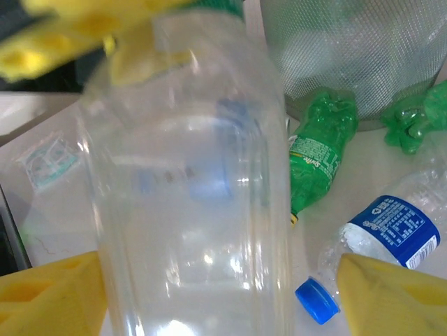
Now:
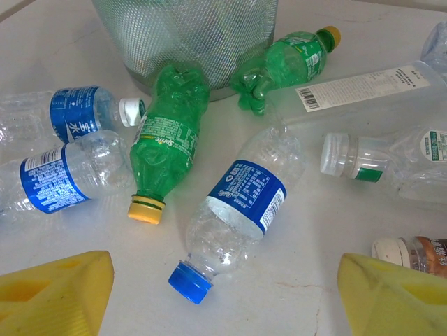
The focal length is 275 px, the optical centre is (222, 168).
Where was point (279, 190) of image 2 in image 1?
[434, 237]
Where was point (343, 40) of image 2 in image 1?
out of view
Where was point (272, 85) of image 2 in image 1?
[433, 126]
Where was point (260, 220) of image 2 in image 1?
[407, 263]
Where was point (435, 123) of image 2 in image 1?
out of view
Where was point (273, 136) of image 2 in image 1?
[432, 180]
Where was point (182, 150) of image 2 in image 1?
[326, 173]
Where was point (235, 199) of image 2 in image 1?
[382, 233]
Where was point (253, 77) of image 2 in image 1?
[413, 114]
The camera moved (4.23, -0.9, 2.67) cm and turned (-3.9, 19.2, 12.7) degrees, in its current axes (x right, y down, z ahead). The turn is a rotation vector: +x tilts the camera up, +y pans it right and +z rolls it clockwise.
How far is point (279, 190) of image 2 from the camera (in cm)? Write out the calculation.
Same point in image 1: (434, 237)
Lens distortion: small
Corrected for the turn = (434, 237) rotated by (3.9, -19.2, -12.7) degrees = (319, 177)
Parallax in x = 319 - 279 = 40 px
Pixels from centre = 319 - 222 = 97 px
Depth = (focal length * move right - pixels from centre * move ahead) / parallax = (275 * 4.23 - 97 * 2.67) / 40 = (1163.25 - 258.99) / 40 = 904.26 / 40 = 22.6 cm
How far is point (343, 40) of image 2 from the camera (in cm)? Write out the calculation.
Same point in image 1: out of view, so can't triangulate
Estimated depth ~ 40.2 cm
